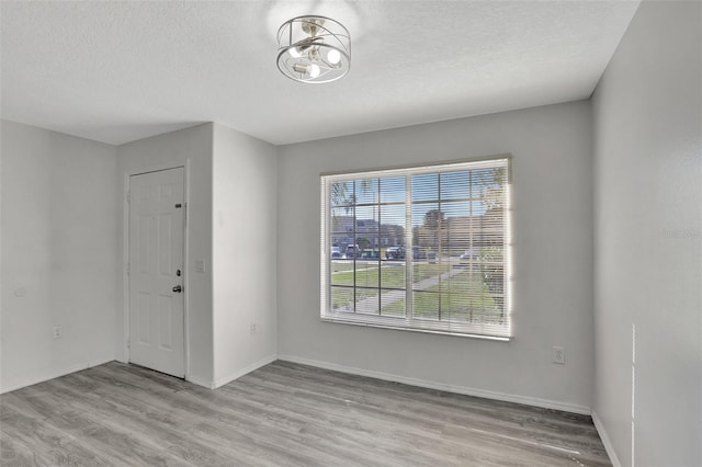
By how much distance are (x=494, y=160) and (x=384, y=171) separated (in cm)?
104

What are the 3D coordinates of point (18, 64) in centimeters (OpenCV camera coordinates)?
(-208, -106, 219)

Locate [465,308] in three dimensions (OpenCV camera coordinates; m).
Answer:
(1.05, 0.69, 3.22)

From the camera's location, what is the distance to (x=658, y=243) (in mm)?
1540

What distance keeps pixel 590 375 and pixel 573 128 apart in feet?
6.47

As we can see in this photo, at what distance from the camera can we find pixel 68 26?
72.2 inches

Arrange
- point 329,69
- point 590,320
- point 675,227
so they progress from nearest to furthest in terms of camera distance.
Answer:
point 675,227 < point 329,69 < point 590,320

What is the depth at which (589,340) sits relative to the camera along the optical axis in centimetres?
278

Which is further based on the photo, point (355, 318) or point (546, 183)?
point (355, 318)

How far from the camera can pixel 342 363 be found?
149 inches

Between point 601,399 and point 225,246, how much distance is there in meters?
3.35

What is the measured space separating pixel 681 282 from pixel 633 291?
0.59 m

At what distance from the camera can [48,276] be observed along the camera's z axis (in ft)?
11.6

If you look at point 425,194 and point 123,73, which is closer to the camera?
point 123,73

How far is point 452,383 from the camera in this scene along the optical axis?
3.24 meters

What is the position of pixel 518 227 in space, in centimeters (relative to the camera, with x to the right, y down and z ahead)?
(144, -5, 303)

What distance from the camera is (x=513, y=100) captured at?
2.86 m

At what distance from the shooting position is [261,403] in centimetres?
303

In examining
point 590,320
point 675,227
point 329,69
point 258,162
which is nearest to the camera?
point 675,227

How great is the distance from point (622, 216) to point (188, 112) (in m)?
3.32

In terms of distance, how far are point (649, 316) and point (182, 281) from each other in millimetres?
3621

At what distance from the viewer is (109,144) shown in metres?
4.07

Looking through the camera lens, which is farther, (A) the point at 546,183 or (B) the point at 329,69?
(A) the point at 546,183
